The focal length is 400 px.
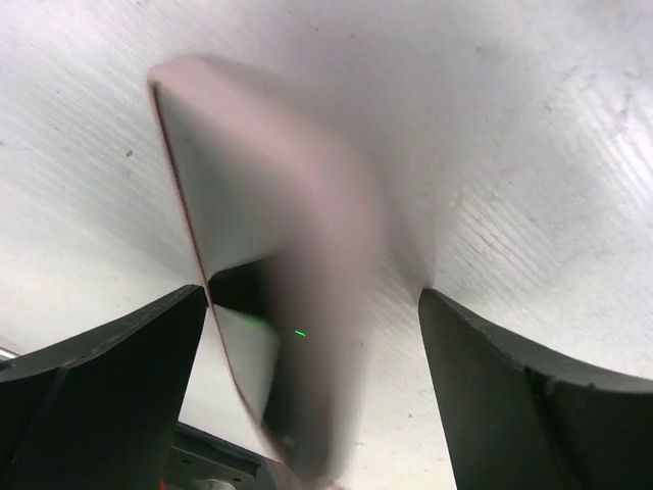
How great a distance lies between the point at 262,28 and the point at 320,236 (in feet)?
0.211

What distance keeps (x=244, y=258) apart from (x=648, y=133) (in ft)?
0.409

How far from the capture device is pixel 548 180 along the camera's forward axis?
114 millimetres

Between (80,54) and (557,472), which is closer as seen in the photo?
(557,472)

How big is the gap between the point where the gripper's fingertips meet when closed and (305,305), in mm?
12

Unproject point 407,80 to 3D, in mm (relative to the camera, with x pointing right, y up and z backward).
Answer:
(20, 42, -98)

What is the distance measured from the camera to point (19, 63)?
0.338 feet

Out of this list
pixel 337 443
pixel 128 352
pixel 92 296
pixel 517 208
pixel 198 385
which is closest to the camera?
pixel 128 352

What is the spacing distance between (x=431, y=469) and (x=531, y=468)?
21.8 cm

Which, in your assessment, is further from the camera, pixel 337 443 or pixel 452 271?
pixel 337 443

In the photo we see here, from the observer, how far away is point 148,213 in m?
0.134

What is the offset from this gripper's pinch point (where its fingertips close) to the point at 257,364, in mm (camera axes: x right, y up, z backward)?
(-27, -38, -42)

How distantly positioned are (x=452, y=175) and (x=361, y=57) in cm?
4.2

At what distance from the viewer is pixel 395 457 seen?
252 millimetres

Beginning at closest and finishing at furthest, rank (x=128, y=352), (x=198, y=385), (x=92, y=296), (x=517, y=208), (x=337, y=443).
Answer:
(x=128, y=352)
(x=517, y=208)
(x=92, y=296)
(x=198, y=385)
(x=337, y=443)

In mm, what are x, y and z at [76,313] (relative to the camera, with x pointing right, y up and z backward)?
(-110, -28, -176)

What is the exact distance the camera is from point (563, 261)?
134mm

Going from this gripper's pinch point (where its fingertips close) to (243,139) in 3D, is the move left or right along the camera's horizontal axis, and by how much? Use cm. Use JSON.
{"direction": "left", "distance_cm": 1.8}

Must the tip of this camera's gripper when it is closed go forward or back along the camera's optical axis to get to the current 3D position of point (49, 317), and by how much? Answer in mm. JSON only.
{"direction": "forward", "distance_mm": 31}

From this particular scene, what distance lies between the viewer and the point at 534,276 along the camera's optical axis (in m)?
0.139

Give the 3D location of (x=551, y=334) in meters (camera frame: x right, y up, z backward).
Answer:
(0.091, -0.034, -0.159)

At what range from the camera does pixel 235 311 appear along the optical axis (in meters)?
0.166

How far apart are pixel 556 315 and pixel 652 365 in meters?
0.059

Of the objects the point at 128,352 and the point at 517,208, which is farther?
the point at 517,208

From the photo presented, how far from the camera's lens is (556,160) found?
0.359 feet

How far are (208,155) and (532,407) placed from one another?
0.332ft

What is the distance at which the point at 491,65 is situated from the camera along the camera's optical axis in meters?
0.094
